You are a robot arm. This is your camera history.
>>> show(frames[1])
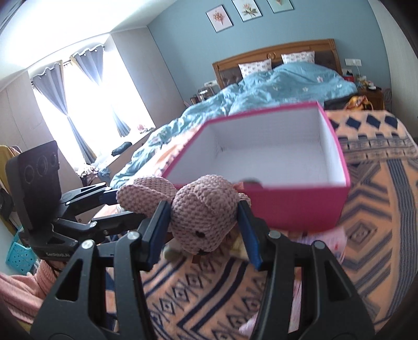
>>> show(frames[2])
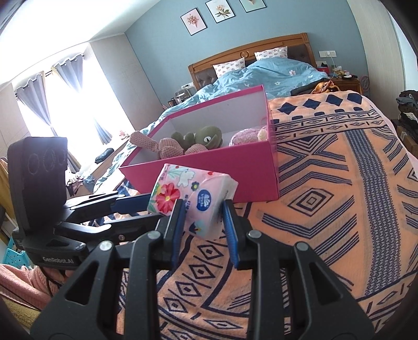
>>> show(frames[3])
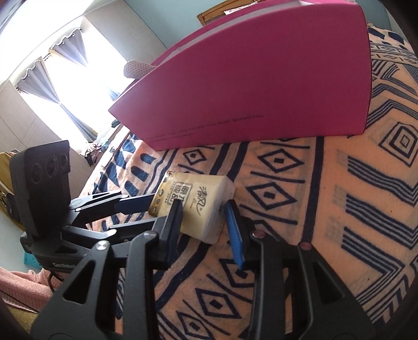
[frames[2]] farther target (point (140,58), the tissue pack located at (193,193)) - point (140,58)
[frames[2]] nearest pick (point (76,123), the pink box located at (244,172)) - the pink box located at (244,172)
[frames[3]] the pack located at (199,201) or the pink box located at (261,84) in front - the pink box
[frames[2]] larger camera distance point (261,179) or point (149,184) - point (149,184)
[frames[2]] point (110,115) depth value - 231 centimeters
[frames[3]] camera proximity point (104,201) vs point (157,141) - point (104,201)
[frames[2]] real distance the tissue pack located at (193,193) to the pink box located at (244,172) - 10 centimeters
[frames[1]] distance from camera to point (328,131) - 21 centimeters
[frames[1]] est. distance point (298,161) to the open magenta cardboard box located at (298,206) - 18 centimeters
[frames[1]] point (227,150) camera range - 46 centimeters
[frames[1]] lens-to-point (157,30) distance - 212 centimeters
